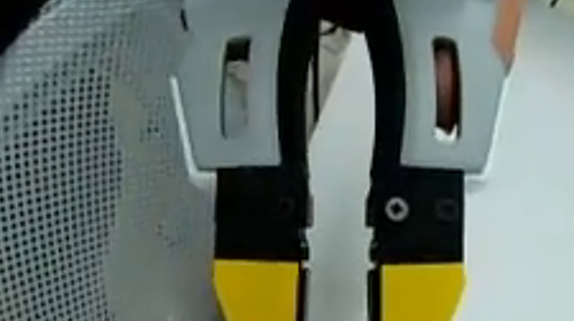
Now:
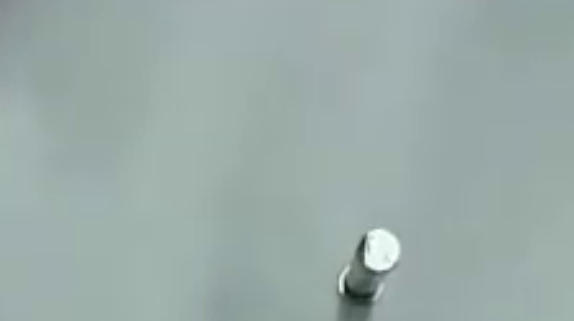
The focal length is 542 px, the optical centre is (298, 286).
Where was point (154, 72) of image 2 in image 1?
[476, 313]
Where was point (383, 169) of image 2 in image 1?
out of view
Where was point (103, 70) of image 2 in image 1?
hidden
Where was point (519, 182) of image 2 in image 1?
out of view
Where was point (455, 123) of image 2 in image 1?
out of view
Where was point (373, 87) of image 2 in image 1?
out of view
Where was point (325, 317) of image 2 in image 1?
out of view
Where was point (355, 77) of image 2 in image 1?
out of view
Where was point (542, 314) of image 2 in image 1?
out of view
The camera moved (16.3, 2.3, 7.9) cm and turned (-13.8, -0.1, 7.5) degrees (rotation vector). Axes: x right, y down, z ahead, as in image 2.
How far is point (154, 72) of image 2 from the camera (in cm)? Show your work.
In image 1: (476, 313)
Lens distortion: too large to triangulate
Estimated depth ≈ 21.6 cm
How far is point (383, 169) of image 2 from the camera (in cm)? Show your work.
In image 1: out of view, so can't triangulate
Estimated depth ≈ 20.6 cm
